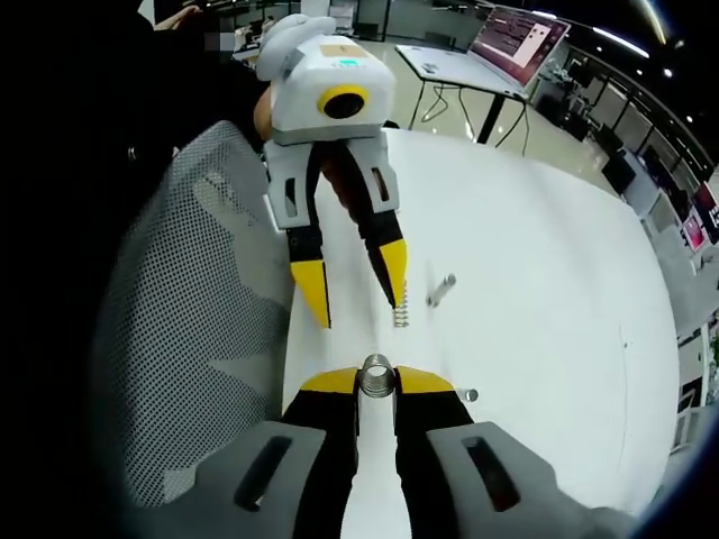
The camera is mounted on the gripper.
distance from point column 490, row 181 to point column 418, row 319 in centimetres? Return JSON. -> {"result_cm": 31.3}
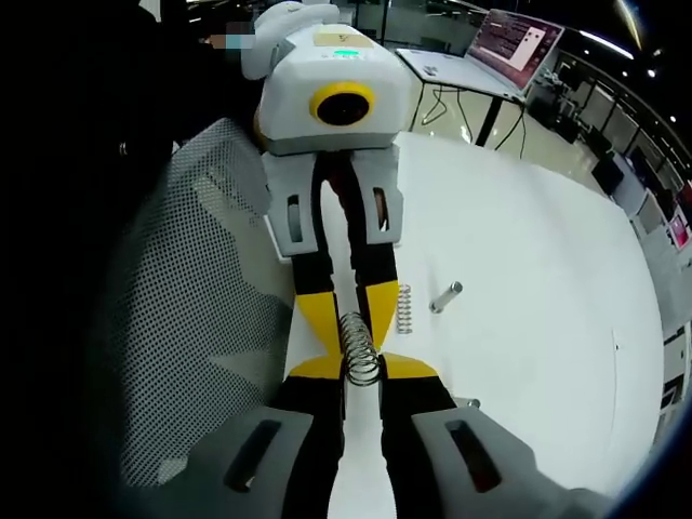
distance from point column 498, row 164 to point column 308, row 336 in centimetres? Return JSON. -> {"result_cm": 50.3}
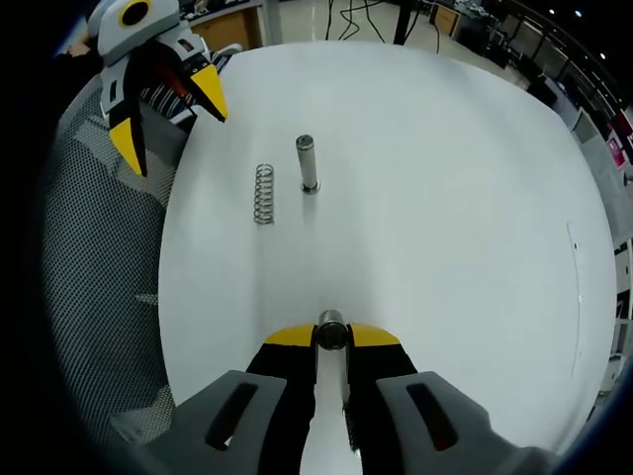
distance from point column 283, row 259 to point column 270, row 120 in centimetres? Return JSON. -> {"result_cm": 16.1}
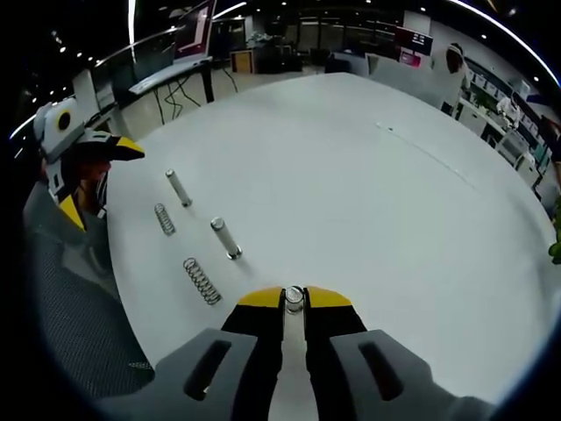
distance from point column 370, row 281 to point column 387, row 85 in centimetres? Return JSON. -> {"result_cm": 116.7}
